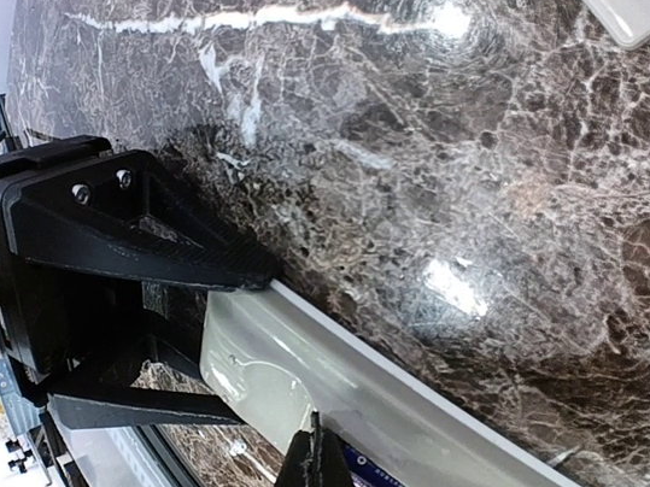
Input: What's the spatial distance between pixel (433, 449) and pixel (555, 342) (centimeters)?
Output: About 3 cm.
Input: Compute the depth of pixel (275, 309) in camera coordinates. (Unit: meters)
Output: Somewhere near 0.11 m.
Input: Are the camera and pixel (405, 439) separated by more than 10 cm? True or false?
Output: False
